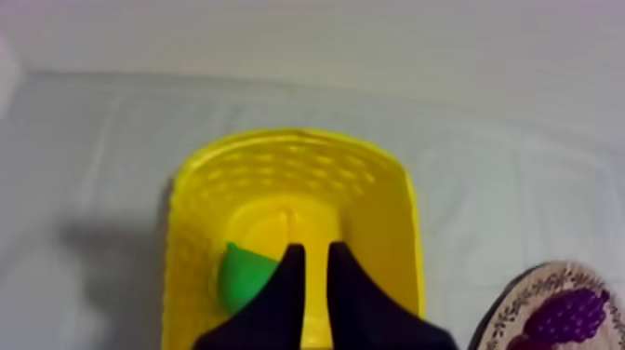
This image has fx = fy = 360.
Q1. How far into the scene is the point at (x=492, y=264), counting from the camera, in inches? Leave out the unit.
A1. 15.2

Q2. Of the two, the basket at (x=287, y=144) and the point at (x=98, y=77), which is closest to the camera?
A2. basket at (x=287, y=144)

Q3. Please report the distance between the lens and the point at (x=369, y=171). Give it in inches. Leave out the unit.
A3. 12.0

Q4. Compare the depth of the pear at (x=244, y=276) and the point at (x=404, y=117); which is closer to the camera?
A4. pear at (x=244, y=276)

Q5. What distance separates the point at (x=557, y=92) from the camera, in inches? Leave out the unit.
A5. 15.4

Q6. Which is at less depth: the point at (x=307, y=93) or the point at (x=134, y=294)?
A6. point at (x=134, y=294)

